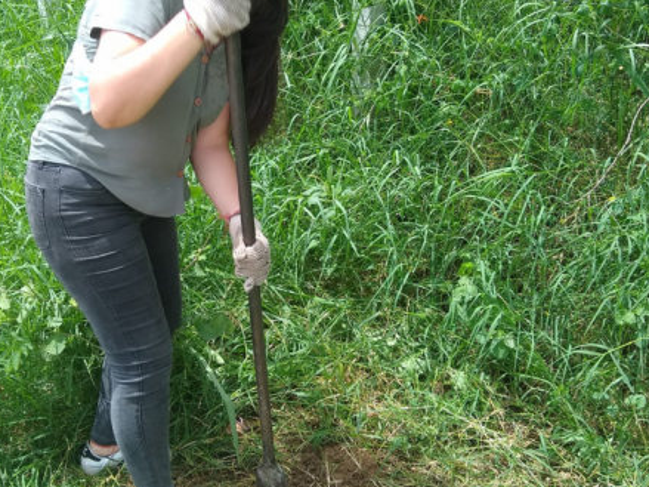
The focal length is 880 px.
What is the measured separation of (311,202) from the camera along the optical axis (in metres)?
3.40

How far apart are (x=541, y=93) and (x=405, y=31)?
2.15 ft

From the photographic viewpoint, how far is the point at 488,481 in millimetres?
2859

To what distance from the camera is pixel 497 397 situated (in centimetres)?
310

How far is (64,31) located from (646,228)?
296cm

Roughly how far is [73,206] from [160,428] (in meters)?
0.67

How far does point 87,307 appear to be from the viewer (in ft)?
7.43

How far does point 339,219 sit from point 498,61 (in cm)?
98

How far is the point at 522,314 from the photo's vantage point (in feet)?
10.4

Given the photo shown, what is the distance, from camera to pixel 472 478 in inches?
113

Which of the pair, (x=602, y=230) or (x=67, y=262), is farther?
(x=602, y=230)

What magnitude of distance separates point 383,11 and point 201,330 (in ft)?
5.65

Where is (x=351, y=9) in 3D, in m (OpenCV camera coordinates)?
(0.12, -1.04, 3.89)

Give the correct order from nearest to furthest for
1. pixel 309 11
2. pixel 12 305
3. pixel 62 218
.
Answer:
pixel 62 218, pixel 12 305, pixel 309 11

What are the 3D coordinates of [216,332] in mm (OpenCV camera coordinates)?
(-354, 289, 2877)

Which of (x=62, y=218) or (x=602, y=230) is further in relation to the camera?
(x=602, y=230)

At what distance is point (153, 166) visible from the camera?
2231mm

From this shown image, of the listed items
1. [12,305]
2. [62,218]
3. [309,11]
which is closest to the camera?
[62,218]

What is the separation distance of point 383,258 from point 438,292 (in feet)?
0.80

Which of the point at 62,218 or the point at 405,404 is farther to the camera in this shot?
the point at 405,404

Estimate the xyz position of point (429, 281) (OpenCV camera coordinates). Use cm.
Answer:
(39, 14, 333)

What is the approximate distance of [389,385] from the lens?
3.16 metres

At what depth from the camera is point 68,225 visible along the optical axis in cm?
218
